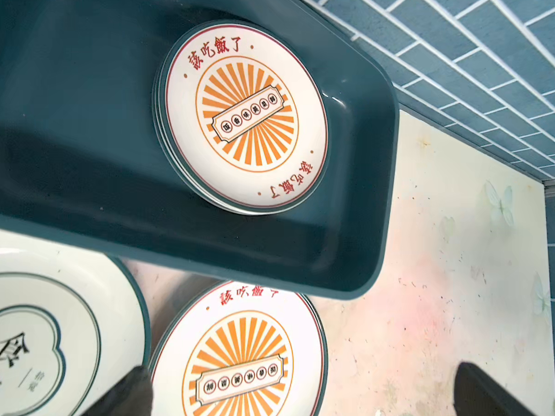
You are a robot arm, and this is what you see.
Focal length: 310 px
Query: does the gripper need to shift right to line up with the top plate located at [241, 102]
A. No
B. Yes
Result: A
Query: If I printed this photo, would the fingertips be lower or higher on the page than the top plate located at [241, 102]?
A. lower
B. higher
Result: A
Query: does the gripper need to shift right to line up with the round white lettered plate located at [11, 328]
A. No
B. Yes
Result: A
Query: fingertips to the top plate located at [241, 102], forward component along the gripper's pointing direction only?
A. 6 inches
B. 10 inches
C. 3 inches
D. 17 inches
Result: B
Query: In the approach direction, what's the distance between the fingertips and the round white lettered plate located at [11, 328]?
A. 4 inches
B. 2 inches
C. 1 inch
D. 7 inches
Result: A
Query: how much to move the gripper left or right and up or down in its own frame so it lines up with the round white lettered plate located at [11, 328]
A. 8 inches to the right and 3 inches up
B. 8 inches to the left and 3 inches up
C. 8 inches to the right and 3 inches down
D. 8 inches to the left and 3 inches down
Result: D
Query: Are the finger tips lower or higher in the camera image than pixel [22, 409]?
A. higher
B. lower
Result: A
